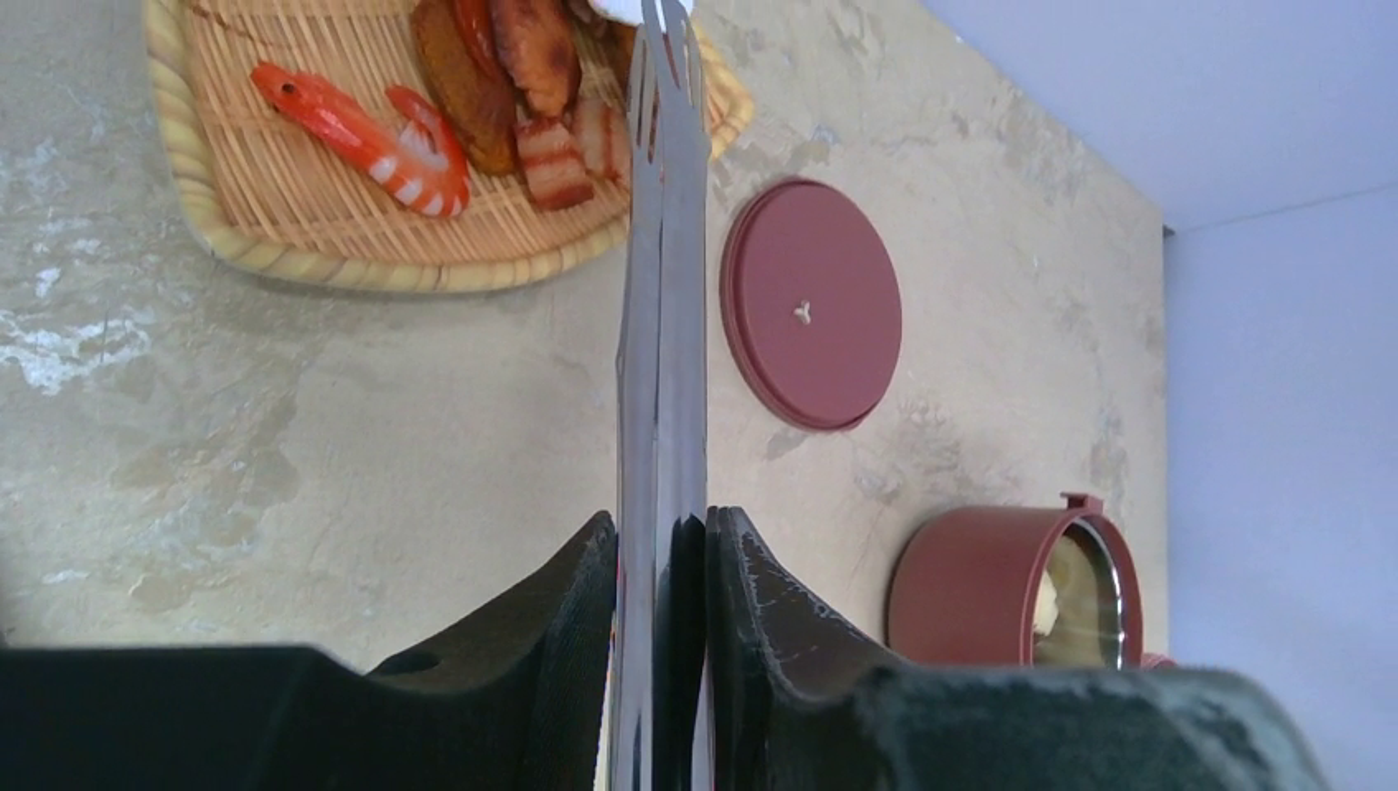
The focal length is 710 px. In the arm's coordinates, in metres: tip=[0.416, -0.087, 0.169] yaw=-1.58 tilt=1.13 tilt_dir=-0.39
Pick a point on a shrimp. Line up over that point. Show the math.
Shrimp: pixel (414, 163)
Where the gripper would land: (429, 510)
Gap right in the image ≈ -0.025 m
Gap up in the image ≈ 0.119 m
Image right, in the arm's axes = (cos(yaw), sin(yaw)) = (cos(-1.58), sin(-1.58)) = (-0.009, -1.000)
Image up, in the arm's axes = (-sin(yaw), cos(yaw)) = (1.000, -0.009)
Move = gap right × image right + gap up × image up = -0.025 × (-0.009, -1.000) + 0.119 × (1.000, -0.009) = (0.119, 0.024) m
Goal = tip + move = (0.416, -0.087) + (0.119, 0.024) = (0.535, -0.063) m
Length of the move = √(0.119² + 0.024²) = 0.121 m
Already lined up (within 0.02 m)? 0.121 ≥ 0.02, so no
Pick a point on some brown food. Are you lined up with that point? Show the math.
Brown food: pixel (536, 45)
Where the gripper would land: (429, 510)
Gap right in the image ≈ 0.015 m
Gap up in the image ≈ 0.180 m
Image right, in the arm's axes = (cos(yaw), sin(yaw)) = (cos(-1.58), sin(-1.58)) = (-0.009, -1.000)
Image up, in the arm's axes = (-sin(yaw), cos(yaw)) = (1.000, -0.009)
Move = gap right × image right + gap up × image up = 0.015 × (-0.009, -1.000) + 0.180 × (1.000, -0.009) = (0.180, -0.017) m
Goal = tip + move = (0.416, -0.087) + (0.180, -0.017) = (0.596, -0.104) m
Length of the move = √(0.180² + (-0.017)²) = 0.181 m
Lined up (within 0.02 m)? 0.181 ≥ 0.02, so no
